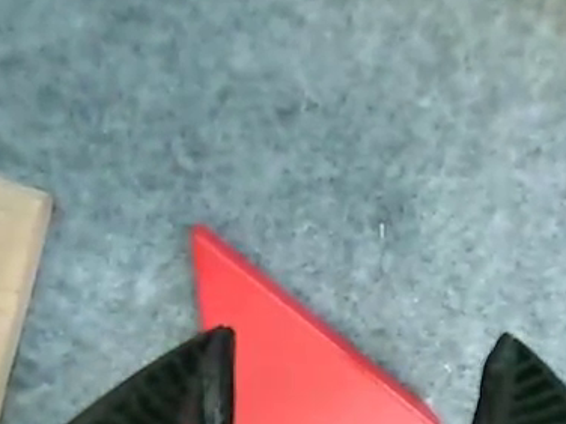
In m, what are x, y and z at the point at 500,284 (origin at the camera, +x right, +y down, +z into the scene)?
(0.048, 0.016, 0.149)

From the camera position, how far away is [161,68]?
14.1 centimetres

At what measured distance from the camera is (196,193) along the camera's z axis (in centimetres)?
14.5

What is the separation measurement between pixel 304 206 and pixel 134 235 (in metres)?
0.037

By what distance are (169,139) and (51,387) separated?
0.062 metres

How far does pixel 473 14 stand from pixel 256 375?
0.087 m

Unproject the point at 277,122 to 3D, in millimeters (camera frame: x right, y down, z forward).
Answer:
(-1, -19, 143)

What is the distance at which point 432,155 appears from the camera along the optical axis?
0.475ft

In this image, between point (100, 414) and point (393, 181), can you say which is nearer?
point (100, 414)

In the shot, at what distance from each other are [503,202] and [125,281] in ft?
0.274

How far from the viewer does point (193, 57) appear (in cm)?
14.1

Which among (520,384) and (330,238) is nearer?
(520,384)

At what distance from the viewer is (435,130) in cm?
14.4

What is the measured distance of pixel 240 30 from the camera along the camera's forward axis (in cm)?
14.0

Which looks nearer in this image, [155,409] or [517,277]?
[155,409]

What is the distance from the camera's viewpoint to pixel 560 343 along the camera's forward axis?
15.2 centimetres

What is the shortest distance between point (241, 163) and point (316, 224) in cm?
2.1

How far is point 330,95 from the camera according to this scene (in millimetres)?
143

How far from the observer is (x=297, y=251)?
14.8cm

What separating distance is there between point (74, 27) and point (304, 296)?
0.244 ft

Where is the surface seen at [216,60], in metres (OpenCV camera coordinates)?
(-0.014, -0.031, 0.141)
